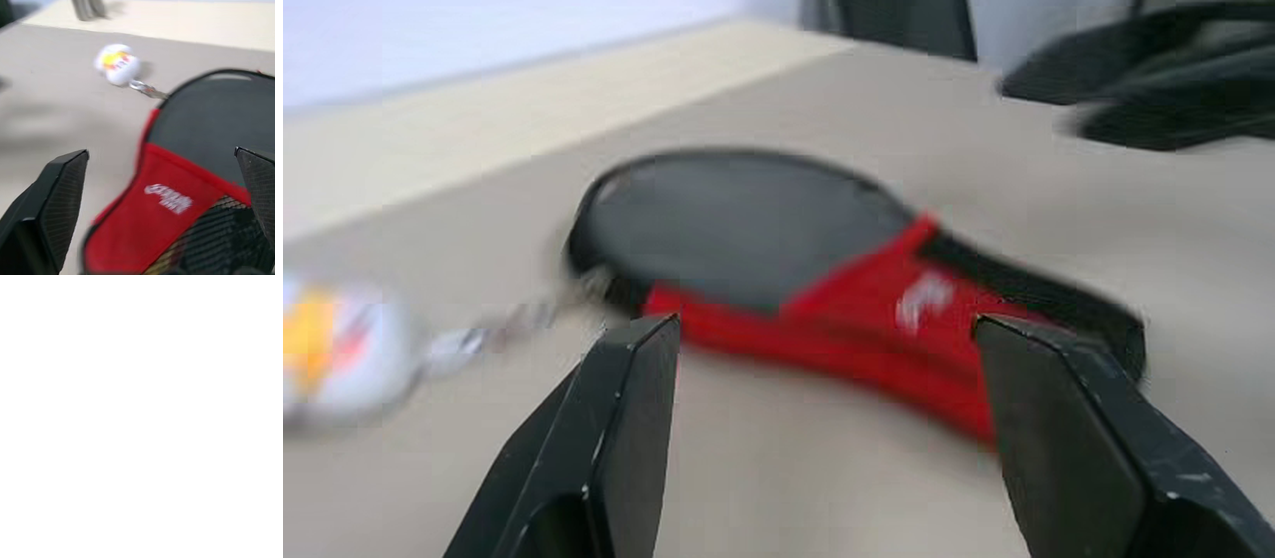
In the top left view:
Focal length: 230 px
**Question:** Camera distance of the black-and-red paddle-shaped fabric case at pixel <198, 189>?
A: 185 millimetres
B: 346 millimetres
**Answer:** A

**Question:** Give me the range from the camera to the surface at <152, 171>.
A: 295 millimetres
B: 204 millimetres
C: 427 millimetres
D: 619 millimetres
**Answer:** B

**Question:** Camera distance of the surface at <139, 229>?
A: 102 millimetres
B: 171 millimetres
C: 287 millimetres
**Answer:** B

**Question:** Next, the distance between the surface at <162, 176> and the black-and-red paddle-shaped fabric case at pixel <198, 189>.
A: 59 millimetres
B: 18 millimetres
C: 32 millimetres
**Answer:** C

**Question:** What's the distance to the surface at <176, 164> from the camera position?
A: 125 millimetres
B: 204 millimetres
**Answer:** B

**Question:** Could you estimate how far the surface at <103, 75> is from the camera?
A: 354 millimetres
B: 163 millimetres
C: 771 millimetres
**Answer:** A

